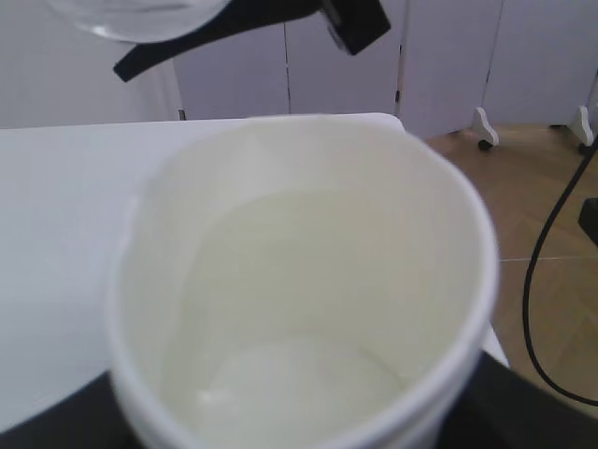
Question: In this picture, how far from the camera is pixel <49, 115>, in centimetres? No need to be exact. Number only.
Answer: 84

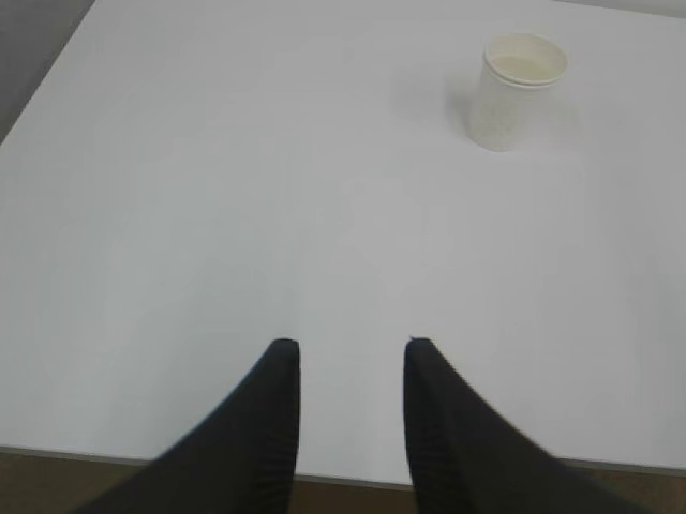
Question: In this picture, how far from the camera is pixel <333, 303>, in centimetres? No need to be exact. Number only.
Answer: 39

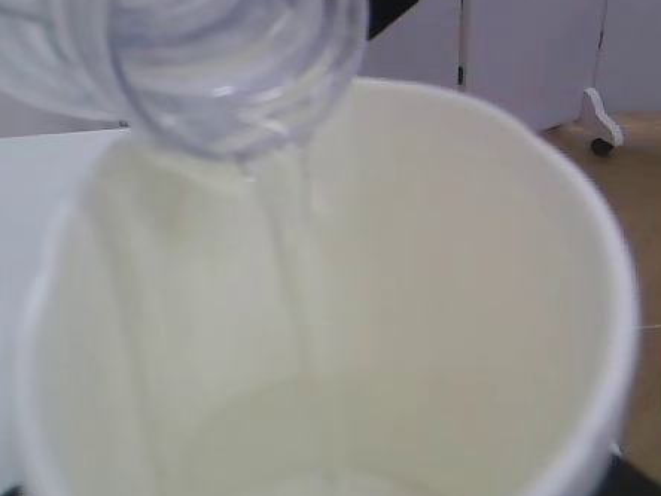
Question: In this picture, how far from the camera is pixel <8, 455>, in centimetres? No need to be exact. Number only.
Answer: 31

